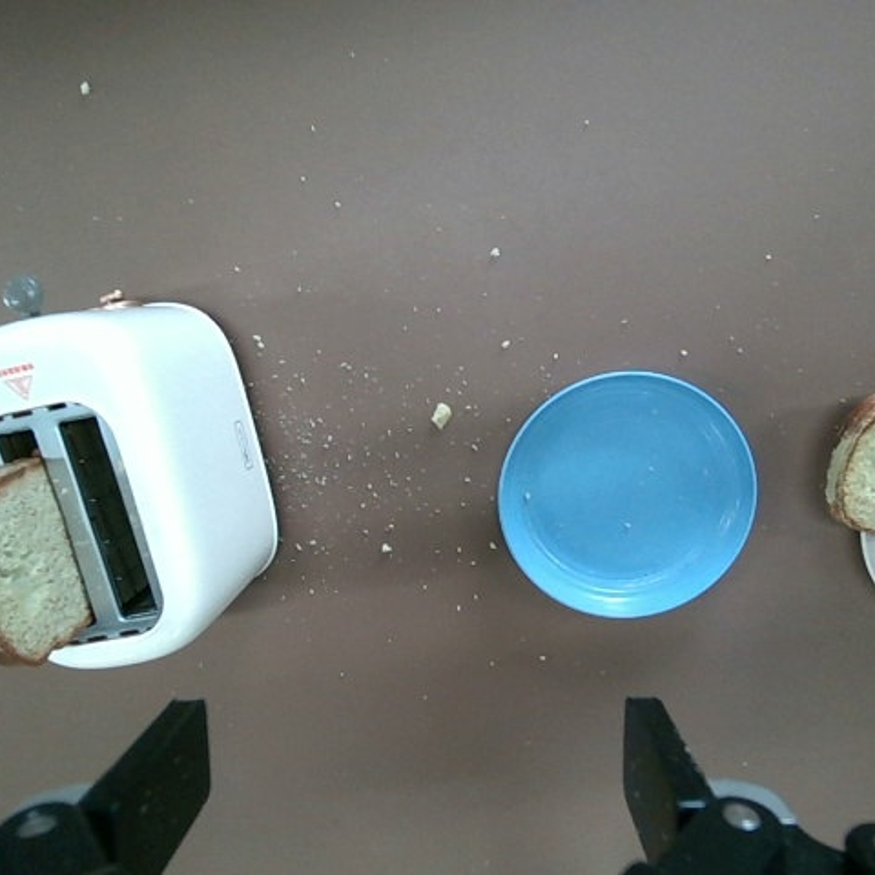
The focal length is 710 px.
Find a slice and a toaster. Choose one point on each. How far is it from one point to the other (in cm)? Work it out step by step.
Slice: at (6, 564), depth: about 38.1 cm
Toaster: at (123, 391), depth: about 40.8 cm
Offset in the image plane: about 10.9 cm
Depth offset = 40.8 - 38.1 = 2.7 cm
Straight-line distance = sqrt(offset in the image plane^2 + depth offset^2) = sqrt(10.9^2 + 2.7^2) = 11.2 cm
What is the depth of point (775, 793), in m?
0.614
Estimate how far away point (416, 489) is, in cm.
57.4
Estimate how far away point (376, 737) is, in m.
0.625
